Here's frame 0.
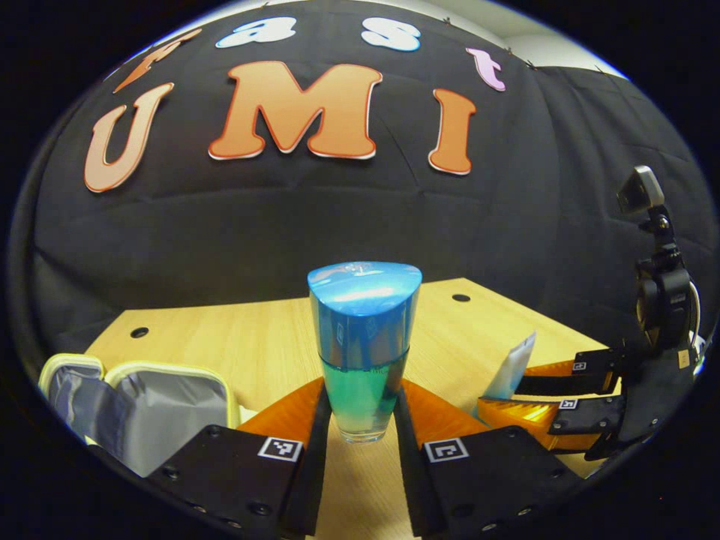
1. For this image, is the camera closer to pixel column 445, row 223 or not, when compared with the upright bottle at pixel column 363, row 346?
no
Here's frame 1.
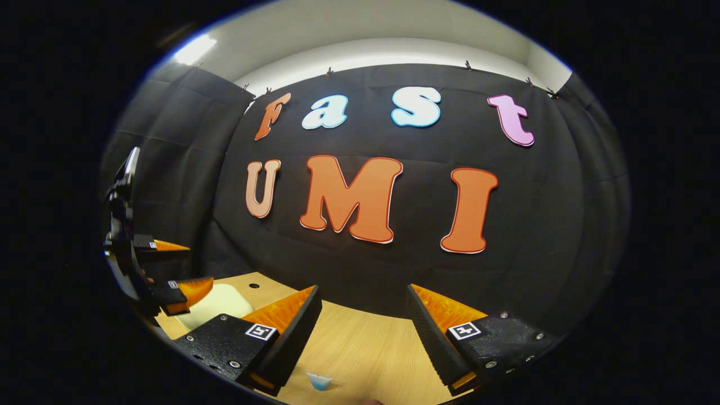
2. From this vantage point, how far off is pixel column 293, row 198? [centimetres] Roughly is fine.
67 cm
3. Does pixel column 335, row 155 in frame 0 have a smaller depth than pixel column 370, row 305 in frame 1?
yes
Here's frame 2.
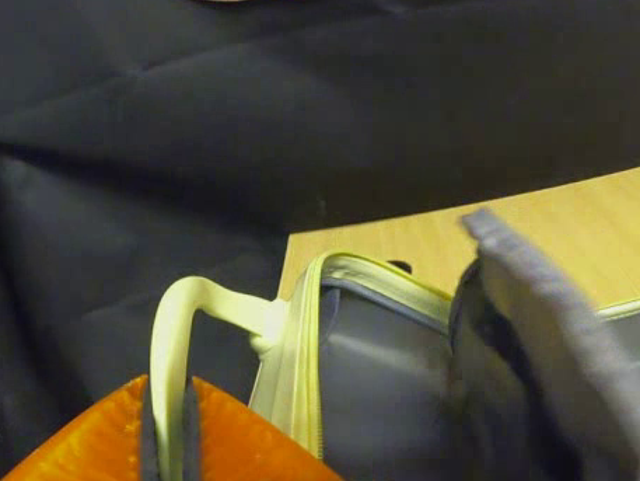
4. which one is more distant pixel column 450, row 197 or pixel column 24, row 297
pixel column 450, row 197
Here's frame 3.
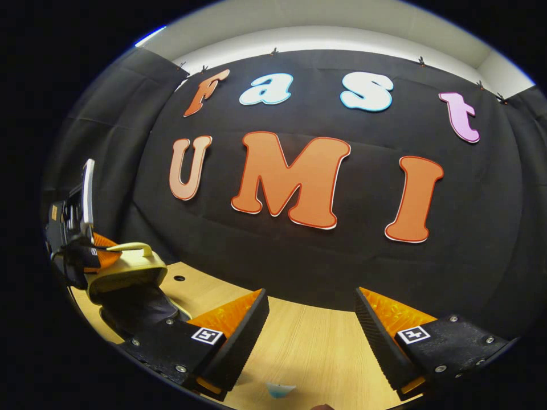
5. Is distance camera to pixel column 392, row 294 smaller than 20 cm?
no
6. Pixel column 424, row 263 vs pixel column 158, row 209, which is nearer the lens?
pixel column 424, row 263
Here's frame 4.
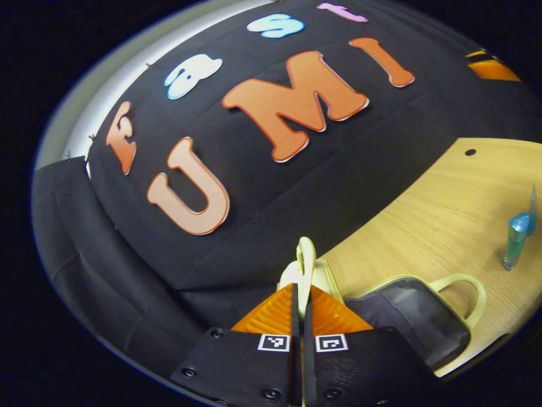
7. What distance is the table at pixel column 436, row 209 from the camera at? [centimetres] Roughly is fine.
36 cm
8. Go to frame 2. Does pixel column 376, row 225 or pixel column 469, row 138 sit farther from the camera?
pixel column 376, row 225
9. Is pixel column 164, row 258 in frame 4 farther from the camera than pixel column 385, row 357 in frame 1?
yes
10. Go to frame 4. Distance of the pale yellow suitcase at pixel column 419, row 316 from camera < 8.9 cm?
no
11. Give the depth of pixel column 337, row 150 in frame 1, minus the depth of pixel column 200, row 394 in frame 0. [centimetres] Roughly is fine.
37 cm
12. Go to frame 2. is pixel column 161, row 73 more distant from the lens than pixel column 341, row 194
no
